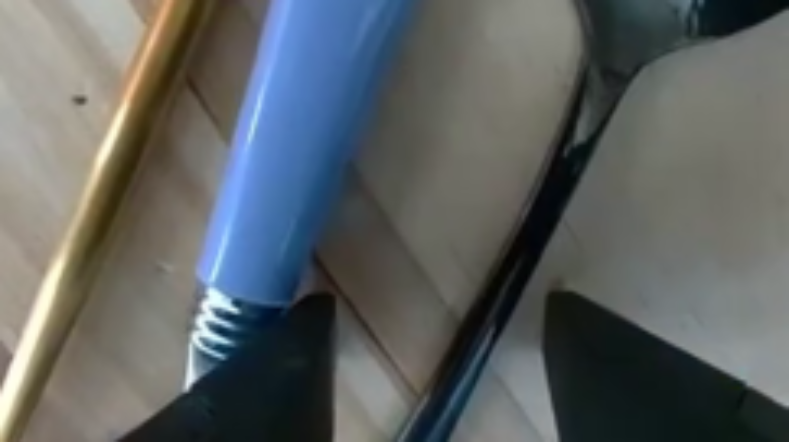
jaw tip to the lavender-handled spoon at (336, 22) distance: 1.8 inches.
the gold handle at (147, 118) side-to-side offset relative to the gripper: Left: 1.6 inches.
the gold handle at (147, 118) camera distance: 4.0 inches.
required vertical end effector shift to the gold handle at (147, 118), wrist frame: Up: 1.2 inches.
